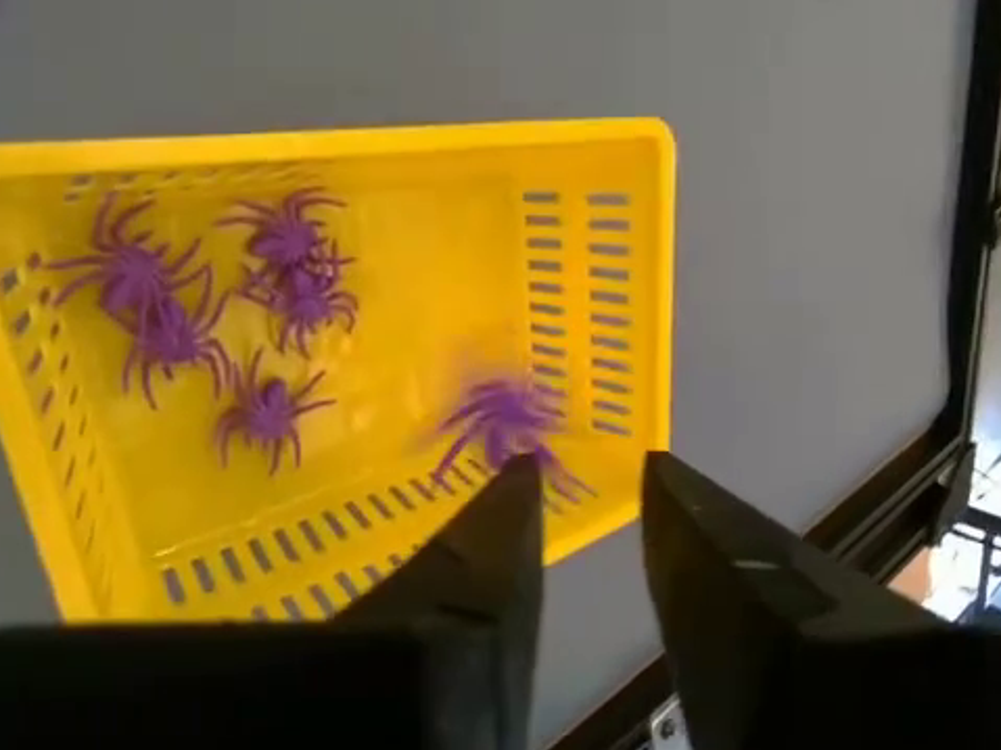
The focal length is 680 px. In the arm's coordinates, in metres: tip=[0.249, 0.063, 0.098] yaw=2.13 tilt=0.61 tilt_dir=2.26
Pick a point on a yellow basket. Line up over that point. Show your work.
Yellow basket: pixel (304, 358)
Spot straight below the gripper: (352, 351)
Offset right in the picture ≈ -0.014 m
Offset up in the picture ≈ 0.000 m
Picture right, in the arm's axes = (cos(yaw), sin(yaw)) = (cos(2.13), sin(2.13)) = (-0.531, 0.848)
Picture up, in the arm's axes = (-sin(yaw), cos(yaw)) = (-0.848, -0.531)
Move = offset right · picture right + offset up · picture up = -0.014 · (-0.531, 0.848) + 0.000 · (-0.848, -0.531) = (0.007, -0.012) m
New position = tip + move = (0.249, 0.063) + (0.007, -0.012) = (0.256, 0.051) m
Distance to move = √(0.007² + (-0.012)²) = 0.014 m
Lined up before moving (within 0.02 m)? 0.014 < 0.02, so yes
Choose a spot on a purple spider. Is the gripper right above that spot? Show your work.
Purple spider: pixel (502, 427)
Spot straight below the gripper: (352, 351)
Offset right in the picture ≈ 0.049 m
Offset up in the picture ≈ -0.033 m
Picture right, in the arm's axes = (cos(yaw), sin(yaw)) = (cos(2.13), sin(2.13)) = (-0.531, 0.848)
Picture up, in the arm's axes = (-sin(yaw), cos(yaw)) = (-0.848, -0.531)
Move = offset right · picture right + offset up · picture up = 0.049 · (-0.531, 0.848) + (-0.033) · (-0.848, -0.531) = (0.002, 0.059) m
New position = tip + move = (0.249, 0.063) + (0.002, 0.059) = (0.251, 0.122) m
Distance to move = √(0.002² + 0.059²) = 0.059 m
Lined up (within 0.02 m)? 0.059 ≥ 0.02, so no
